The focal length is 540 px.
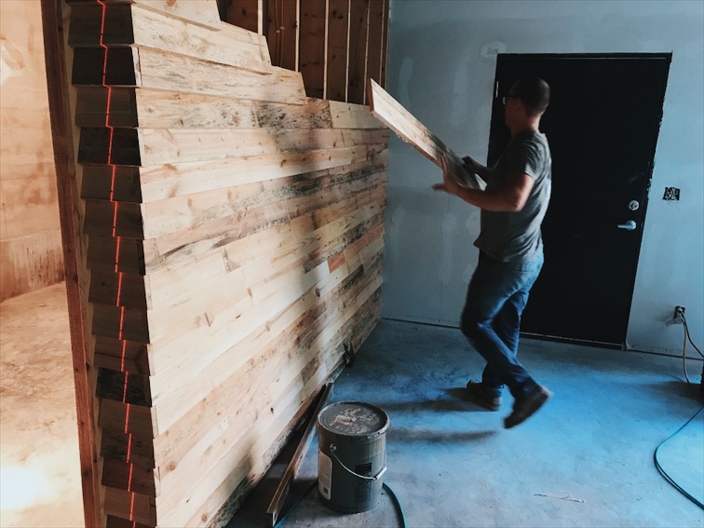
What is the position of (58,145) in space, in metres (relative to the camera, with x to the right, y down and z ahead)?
(-0.85, -0.34, 1.58)

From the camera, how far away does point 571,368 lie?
3.83m

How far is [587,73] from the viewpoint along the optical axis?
151 inches

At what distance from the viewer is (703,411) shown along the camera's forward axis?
328 centimetres

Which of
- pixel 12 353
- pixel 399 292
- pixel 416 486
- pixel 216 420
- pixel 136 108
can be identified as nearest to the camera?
pixel 136 108

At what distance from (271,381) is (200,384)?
623 millimetres

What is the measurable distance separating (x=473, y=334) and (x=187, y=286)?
5.49 ft

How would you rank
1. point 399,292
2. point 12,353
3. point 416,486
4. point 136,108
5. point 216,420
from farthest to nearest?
point 399,292 → point 12,353 → point 416,486 → point 216,420 → point 136,108

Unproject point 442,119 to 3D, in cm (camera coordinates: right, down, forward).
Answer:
(70, -111, 418)

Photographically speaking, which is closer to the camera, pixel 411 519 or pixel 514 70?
pixel 411 519

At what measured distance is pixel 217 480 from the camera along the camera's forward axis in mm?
2104

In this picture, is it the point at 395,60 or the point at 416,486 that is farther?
the point at 395,60

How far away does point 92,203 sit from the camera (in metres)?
1.59

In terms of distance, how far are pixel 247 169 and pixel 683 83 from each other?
322cm

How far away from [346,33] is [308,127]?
1.08 metres

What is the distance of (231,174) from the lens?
2.00 metres

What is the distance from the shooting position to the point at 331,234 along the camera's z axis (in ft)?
10.3

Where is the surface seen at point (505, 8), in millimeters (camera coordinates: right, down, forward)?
(1093, -1821, 3889)

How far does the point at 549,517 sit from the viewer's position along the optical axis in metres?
2.32

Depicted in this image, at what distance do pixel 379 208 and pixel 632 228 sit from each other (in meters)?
1.86

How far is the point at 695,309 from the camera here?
13.1ft

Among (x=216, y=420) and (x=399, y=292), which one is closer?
(x=216, y=420)

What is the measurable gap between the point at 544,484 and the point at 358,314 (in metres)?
1.73
